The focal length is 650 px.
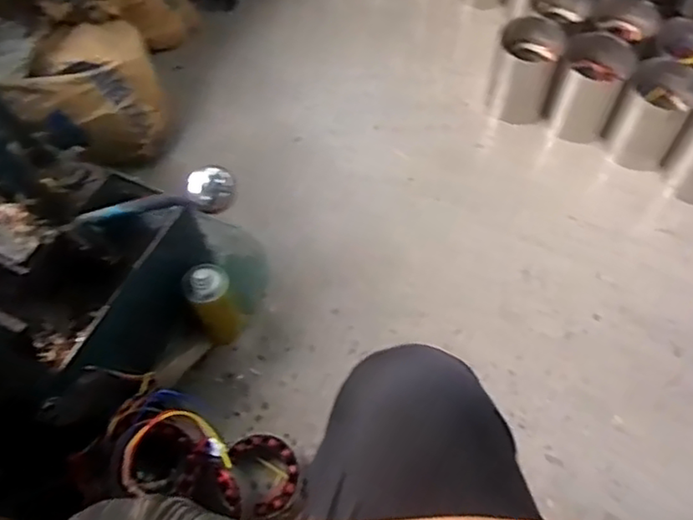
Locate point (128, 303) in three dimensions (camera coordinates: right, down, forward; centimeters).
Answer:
(-27.7, 5.6, 82.3)

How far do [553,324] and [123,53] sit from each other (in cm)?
89.9

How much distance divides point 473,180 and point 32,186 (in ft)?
2.436

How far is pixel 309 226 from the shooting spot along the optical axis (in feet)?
3.769

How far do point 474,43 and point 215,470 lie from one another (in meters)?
1.064

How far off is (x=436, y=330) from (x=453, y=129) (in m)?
0.426

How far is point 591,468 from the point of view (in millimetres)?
952

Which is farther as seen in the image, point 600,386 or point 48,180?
point 600,386

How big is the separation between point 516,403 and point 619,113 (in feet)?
1.848

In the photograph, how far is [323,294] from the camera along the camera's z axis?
1087 mm

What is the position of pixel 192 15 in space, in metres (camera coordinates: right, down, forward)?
(-0.320, -0.508, 1.350)

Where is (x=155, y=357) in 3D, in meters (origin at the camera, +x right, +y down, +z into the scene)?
(-0.276, 0.141, 0.941)

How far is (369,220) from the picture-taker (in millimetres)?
1147

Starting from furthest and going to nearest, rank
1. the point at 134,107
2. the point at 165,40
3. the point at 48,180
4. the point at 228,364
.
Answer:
the point at 165,40 → the point at 134,107 → the point at 228,364 → the point at 48,180

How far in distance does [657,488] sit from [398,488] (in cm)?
61.3

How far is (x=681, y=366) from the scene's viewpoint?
1008 millimetres

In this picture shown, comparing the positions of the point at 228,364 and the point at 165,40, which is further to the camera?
the point at 165,40

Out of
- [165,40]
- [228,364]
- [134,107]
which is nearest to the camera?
[228,364]

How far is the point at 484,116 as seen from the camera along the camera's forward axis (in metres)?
1.296

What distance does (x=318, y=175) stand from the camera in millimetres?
1167

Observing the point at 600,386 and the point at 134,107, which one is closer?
the point at 600,386

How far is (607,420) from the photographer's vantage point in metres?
0.995

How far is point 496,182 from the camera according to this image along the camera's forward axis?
1.190 m
